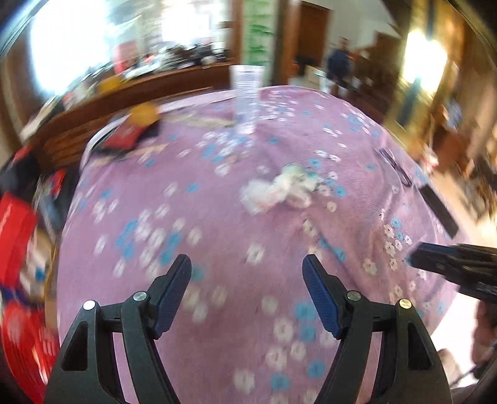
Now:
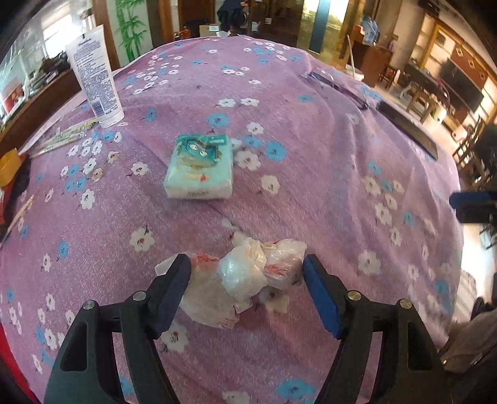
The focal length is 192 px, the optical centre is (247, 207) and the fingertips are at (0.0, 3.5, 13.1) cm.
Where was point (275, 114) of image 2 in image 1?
[347, 171]
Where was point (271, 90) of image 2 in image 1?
[351, 155]
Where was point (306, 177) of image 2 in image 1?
[351, 210]
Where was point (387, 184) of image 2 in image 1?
[401, 235]
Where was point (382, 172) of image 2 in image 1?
[400, 227]
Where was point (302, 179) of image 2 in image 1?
[348, 210]
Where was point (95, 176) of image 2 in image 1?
[230, 159]
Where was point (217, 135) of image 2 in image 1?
[311, 171]
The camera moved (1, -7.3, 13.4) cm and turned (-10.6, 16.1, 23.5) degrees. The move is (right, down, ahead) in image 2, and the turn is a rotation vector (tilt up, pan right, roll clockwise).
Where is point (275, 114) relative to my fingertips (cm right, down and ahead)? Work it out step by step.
Match in image 1: (347, 171)
Lens distortion: too large to triangulate
Depth by eye ≈ 22.8 cm
Right of the camera ≈ 3.6 cm
Down from the camera ≈ -12.2 cm
Offset = (right, down, depth) − fingertips = (3.6, -12.2, 22.8) − (0.0, 3.5, 13.1) = (3.6, -15.7, 9.7) cm
Between the fingers? no
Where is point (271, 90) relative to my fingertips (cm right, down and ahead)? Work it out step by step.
Match in image 1: (351, 155)
Lens distortion: too large to triangulate
Depth by eye ≈ 26.2 cm
Right of the camera ≈ 3.9 cm
Down from the camera ≈ -18.4 cm
Offset = (right, down, depth) − fingertips = (3.9, -18.4, 26.2) − (0.0, 3.5, 13.1) = (3.9, -21.9, 13.1) cm
Between the fingers? no
